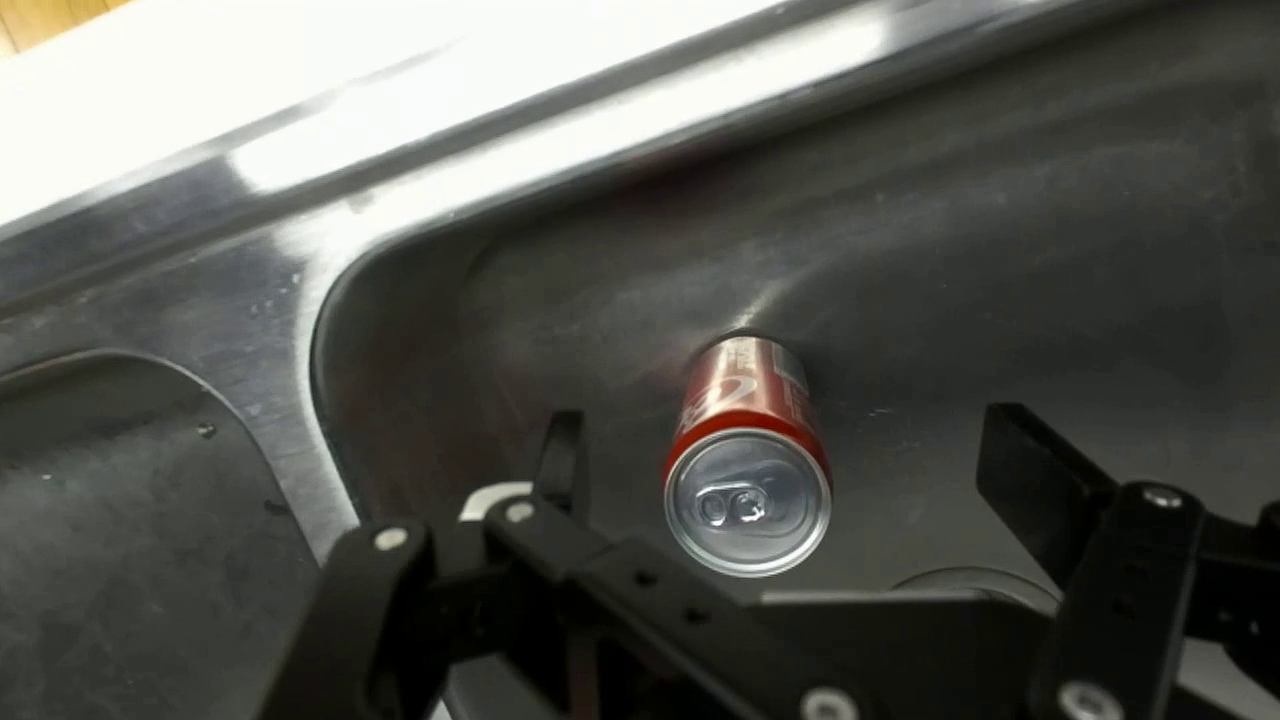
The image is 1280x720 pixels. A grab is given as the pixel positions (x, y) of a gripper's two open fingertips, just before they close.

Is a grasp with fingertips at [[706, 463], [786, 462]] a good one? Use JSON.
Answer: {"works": false, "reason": "too_narrow"}

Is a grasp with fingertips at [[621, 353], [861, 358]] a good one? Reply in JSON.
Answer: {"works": false, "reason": "slips"}

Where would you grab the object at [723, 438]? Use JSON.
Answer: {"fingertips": [[641, 461], [855, 464]]}

